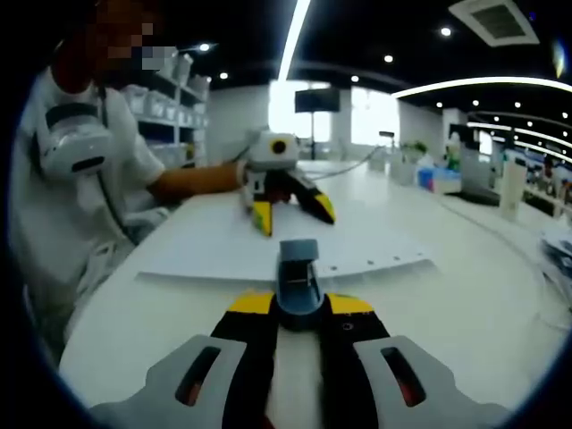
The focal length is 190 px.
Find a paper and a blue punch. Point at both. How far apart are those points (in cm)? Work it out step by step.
Paper: at (223, 241), depth ≈ 20.5 cm
Blue punch: at (298, 273), depth ≈ 11.5 cm
Gap in the image plane ≈ 8.4 cm
Depth gap = 20.5 - 11.5 = 9.0 cm
Straight-line distance = √(gap in the image plane² + depth gap²) = √(8.4² + 9.0²) = 12.3 cm
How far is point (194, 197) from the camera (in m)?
0.38
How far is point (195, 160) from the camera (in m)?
2.68
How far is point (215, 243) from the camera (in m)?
0.20
